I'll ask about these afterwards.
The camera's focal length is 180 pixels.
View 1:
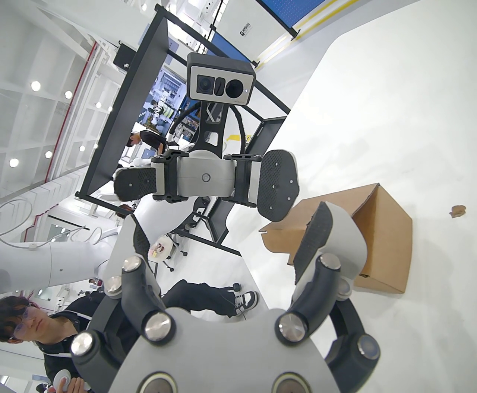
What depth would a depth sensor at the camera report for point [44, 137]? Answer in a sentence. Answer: Seen from the camera, point [44, 137] lies at a depth of 160.8 in.
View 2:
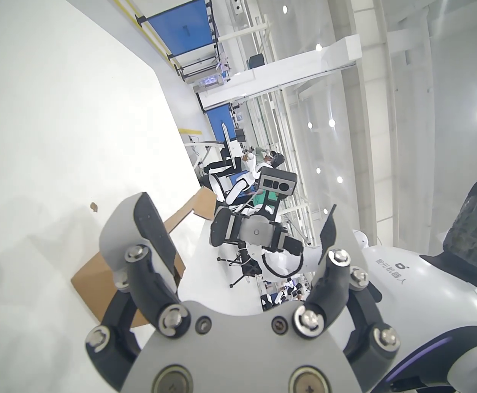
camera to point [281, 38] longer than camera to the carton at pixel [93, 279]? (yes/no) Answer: yes
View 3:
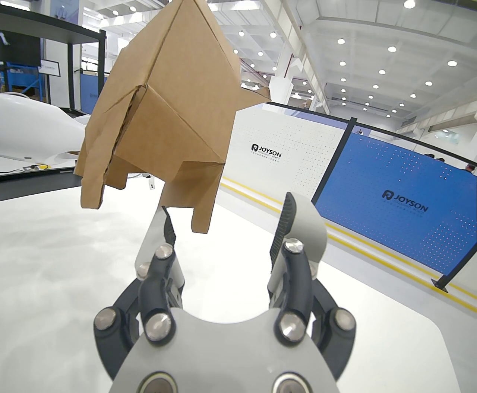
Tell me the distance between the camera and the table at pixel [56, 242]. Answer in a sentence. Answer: The range from the camera to the table at pixel [56, 242] is 13.4 in.
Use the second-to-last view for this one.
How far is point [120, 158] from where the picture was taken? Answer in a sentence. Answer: In camera coordinates, point [120, 158] has a depth of 13.0 in.
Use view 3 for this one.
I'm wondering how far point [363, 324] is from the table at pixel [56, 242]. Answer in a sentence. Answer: The direct distance between the table at pixel [56, 242] and point [363, 324] works out to 24.4 in.
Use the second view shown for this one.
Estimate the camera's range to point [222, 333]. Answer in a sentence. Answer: The z-distance from the camera to point [222, 333] is 2.2 in.
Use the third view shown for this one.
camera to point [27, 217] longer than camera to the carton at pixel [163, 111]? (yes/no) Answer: yes
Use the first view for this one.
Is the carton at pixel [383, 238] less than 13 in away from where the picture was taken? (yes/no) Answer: yes
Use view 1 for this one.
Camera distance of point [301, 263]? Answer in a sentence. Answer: From where the picture was taken, point [301, 263] is about 3.3 in away.
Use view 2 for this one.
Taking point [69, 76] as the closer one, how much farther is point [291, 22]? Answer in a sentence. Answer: Relative to the camera, point [291, 22] is deeper than point [69, 76] by 173.2 in.
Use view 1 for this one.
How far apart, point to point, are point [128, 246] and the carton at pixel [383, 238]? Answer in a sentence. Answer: A straight line from point [128, 246] to the carton at pixel [383, 238] would be 7.4 in long.
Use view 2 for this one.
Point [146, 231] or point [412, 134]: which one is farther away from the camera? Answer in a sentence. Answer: From the camera's viewpoint, the farther of point [146, 231] and point [412, 134] is point [412, 134].
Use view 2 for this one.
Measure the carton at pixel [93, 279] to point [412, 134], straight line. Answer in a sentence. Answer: Between the carton at pixel [93, 279] and point [412, 134], the distance is 224.9 in.
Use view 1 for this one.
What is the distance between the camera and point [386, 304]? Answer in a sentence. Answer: Point [386, 304] is at a depth of 6.8 in.
